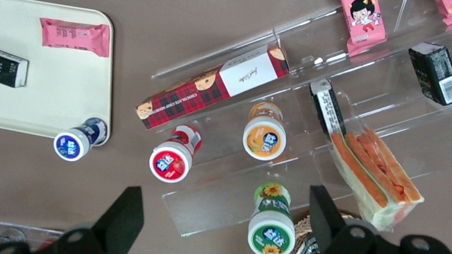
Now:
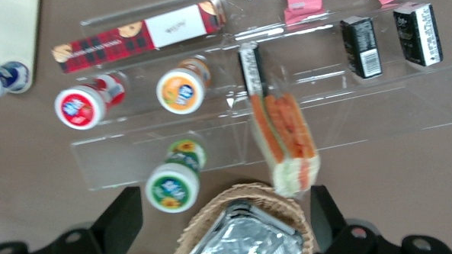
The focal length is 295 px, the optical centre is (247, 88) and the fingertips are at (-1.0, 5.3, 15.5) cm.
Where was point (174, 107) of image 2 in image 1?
[259, 155]
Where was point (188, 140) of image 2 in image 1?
[273, 183]
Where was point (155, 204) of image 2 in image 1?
[257, 252]
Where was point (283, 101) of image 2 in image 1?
[366, 138]
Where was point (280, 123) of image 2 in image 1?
[371, 163]
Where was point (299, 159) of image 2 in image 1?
[403, 202]
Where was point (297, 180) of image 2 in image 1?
[393, 217]
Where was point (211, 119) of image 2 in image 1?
[293, 160]
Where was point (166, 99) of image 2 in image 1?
[251, 148]
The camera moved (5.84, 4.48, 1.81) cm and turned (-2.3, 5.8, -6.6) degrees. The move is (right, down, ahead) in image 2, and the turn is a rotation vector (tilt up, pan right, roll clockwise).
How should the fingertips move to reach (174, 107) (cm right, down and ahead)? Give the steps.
Same point in image 1: (259, 155)
Lens distortion: small
With the camera's turn undone = (259, 155) rotated by (2.3, -5.8, 6.6) degrees = (222, 142)
Disparity in x = 222 - 174 = 48 px
Pixels from centre = 222 - 247 = -25 px
Depth = (focal length * move right - pixels from centre * move ahead) / disparity = (295 * 5.84 - (-25) * 1.81) / 48 = (1722.8 - (-45.25)) / 48 = 1768.05 / 48 = 36.8 cm
Right of the camera = (x - centre x) * depth / focal length = (174 - 247) * 36.8 / 295 = -9.1 cm
Down from the camera = (y - centre y) * depth / focal length = (107 - 88) * 36.8 / 295 = 2.4 cm
Offset = (right, down, depth) - fingertips = (-9.1, 2.4, 36.8) - (-1.0, 5.3, 15.5) = (-8.1, -2.9, 21.3) cm
Between the fingers? no
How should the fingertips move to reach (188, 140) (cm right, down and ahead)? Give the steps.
Same point in image 1: (273, 183)
Lens distortion: small
With the camera's turn undone = (273, 183) rotated by (2.3, -5.8, 6.6) degrees = (233, 171)
Disparity in x = 233 - 188 = 45 px
Pixels from centre = 233 - 247 = -14 px
Depth = (focal length * move right - pixels from centre * move ahead) / disparity = (295 * 5.84 - (-14) * 1.81) / 45 = (1722.8 - (-25.34)) / 45 = 1748.14 / 45 = 38.8 cm
Right of the camera = (x - centre x) * depth / focal length = (188 - 247) * 38.8 / 295 = -7.8 cm
Down from the camera = (y - centre y) * depth / focal length = (140 - 88) * 38.8 / 295 = 6.8 cm
Offset = (right, down, depth) - fingertips = (-7.8, 6.8, 38.8) - (-1.0, 5.3, 15.5) = (-6.8, 1.5, 23.3) cm
Between the fingers? no
